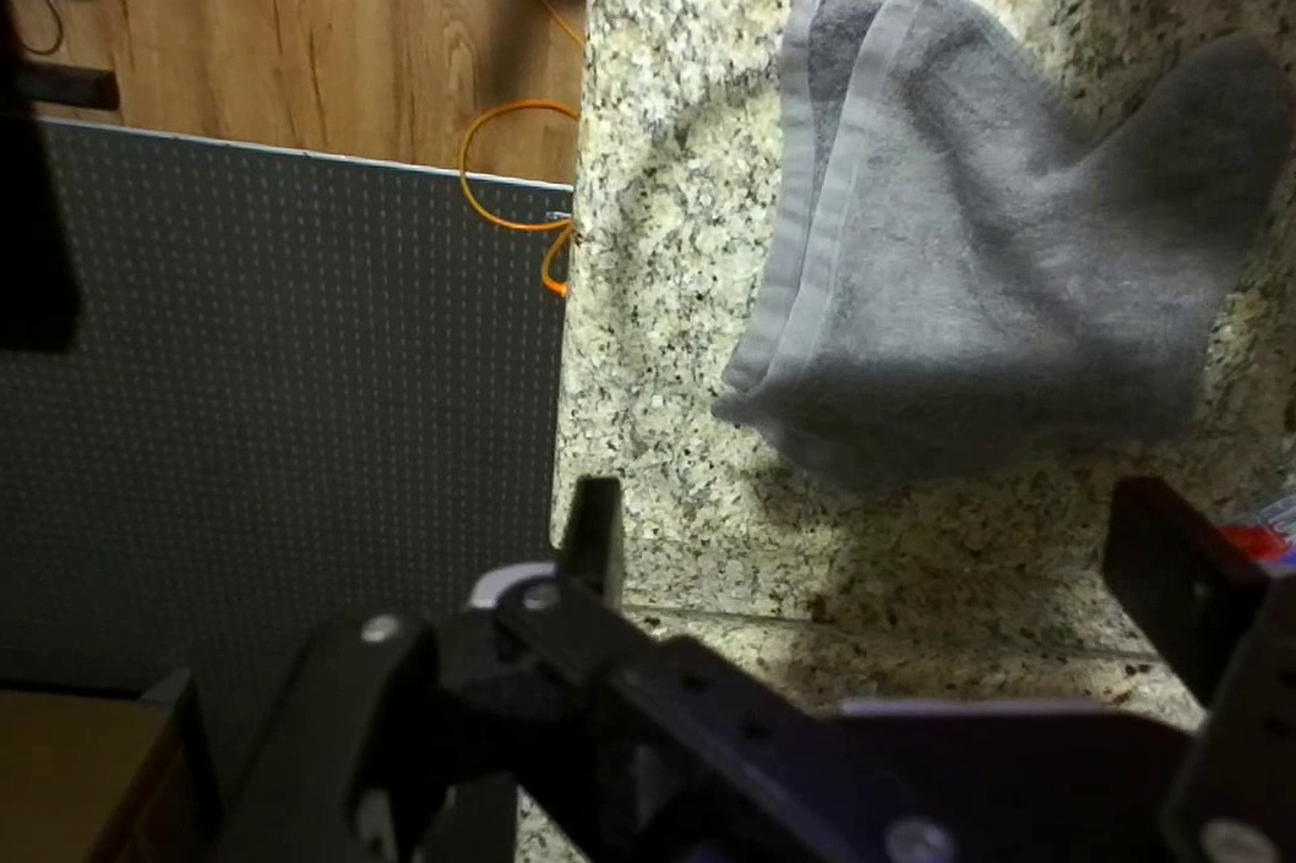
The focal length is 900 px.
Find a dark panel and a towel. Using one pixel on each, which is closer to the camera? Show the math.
Dark panel: pixel (319, 372), depth: about 151.0 cm
Towel: pixel (991, 252), depth: about 55.6 cm
Depths: 55.6 < 151.0
Closer to the camera: towel
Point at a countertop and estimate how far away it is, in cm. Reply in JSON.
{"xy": [674, 289], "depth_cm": 57.3}
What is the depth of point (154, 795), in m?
1.776
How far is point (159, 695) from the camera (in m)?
1.847
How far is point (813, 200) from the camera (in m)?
0.540
